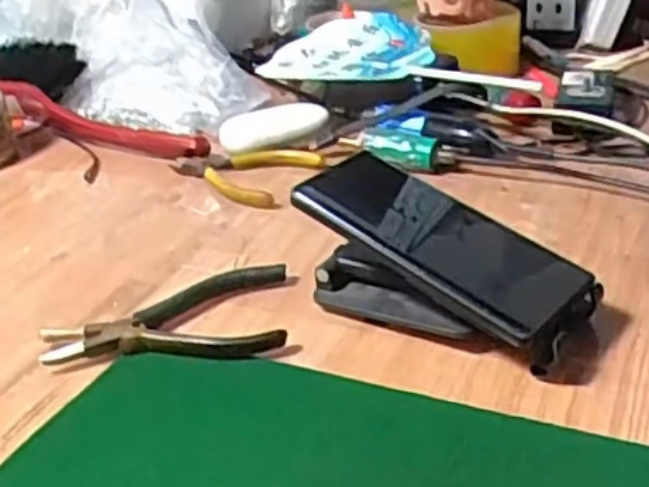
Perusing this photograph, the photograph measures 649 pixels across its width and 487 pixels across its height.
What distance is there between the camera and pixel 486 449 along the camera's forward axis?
0.388 m

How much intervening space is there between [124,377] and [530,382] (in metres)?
0.215

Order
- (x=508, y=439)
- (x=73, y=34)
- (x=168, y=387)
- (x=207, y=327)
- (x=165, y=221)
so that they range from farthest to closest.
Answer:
(x=73, y=34) → (x=165, y=221) → (x=207, y=327) → (x=168, y=387) → (x=508, y=439)

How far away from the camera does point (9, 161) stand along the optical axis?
74.2 cm

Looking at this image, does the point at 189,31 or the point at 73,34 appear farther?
the point at 73,34

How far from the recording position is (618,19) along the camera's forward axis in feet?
2.826

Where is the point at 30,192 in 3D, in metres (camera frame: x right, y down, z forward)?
(-0.246, -0.043, 0.706)

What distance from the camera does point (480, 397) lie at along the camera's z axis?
16.48 inches

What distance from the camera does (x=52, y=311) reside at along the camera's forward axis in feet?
1.745

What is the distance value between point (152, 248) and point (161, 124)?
211 mm

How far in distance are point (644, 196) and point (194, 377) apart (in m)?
0.330

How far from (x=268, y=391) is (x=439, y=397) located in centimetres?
9.0

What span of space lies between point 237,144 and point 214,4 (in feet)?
0.824

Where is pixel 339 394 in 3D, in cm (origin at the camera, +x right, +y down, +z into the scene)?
(0.8, 7.8, 43.5)

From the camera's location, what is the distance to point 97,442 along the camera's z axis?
0.423m

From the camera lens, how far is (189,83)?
76.4 centimetres

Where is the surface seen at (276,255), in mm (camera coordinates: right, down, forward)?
(-31, 8, 554)

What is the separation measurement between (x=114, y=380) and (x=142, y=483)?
7.9cm

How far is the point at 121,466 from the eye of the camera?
0.407 metres

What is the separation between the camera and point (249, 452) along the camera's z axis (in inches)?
16.10

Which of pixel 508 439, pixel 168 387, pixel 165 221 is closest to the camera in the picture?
pixel 508 439

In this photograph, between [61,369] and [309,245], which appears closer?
[61,369]

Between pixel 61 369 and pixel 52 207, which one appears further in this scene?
pixel 52 207
